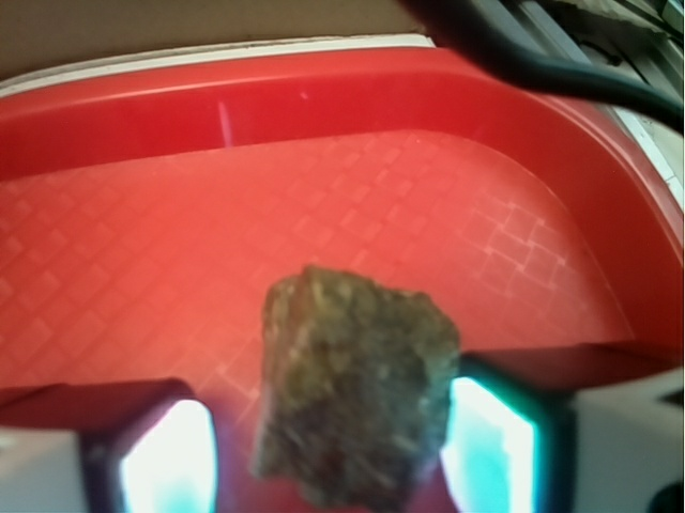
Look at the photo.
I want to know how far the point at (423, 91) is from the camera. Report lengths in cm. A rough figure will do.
around 10 cm

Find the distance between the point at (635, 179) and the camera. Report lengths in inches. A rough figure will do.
around 3 in

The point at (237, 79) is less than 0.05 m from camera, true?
nope

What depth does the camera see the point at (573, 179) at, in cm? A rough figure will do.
around 9 cm

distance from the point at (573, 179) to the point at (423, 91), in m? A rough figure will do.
around 0.05 m

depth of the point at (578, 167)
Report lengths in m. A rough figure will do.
around 0.09 m

